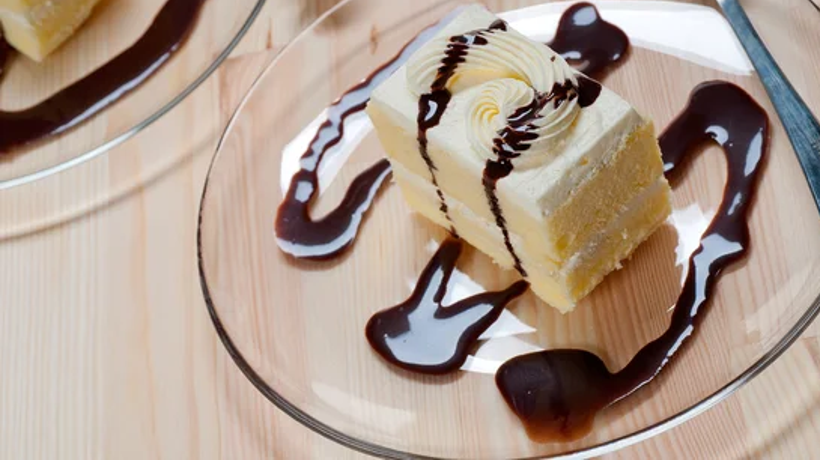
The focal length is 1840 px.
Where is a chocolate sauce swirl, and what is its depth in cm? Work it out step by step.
Position in the image: (724, 244)
Endpoints: (546, 439), (760, 108)
Span in the image = √((760 - 546)² + (439 - 108)²) = 394 px
True span ≈ 12.7 cm
Depth = focal length · true span / span in the image = 1840 · 12.7 / 394 = 59.3 cm
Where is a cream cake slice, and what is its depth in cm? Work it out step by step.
Position in the image: (521, 157)
Endpoints: (406, 63), (635, 247)
Span in the image = √((635 - 406)² + (247 - 63)²) = 294 px
True span ≈ 9.5 cm
Depth = focal length · true span / span in the image = 1840 · 9.5 / 294 = 59.5 cm
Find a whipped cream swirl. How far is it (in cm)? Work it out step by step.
Position in the image: (503, 90)
Endpoints: (423, 48), (570, 125)
Span in the image = √((570 - 423)² + (125 - 48)²) = 166 px
True span ≈ 5.4 cm
Depth = focal length · true span / span in the image = 1840 · 5.4 / 166 = 59.9 cm
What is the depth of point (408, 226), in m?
0.645
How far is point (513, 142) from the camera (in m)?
0.581
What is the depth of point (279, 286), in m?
0.632
